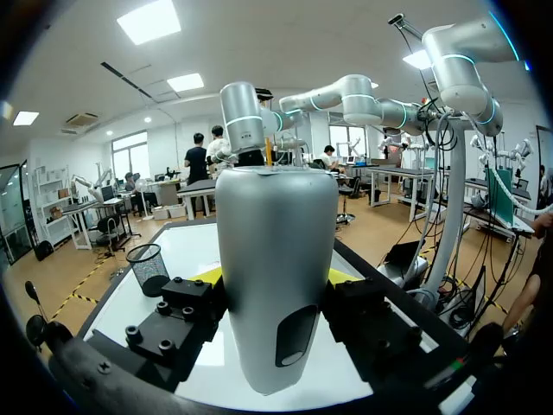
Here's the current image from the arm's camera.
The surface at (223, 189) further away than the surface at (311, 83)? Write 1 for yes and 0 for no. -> 0
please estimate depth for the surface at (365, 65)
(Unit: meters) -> Roughly 2.25 metres.
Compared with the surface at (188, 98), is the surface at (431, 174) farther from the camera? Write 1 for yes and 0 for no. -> 0
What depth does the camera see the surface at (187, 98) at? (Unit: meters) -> Close to 3.17 metres.
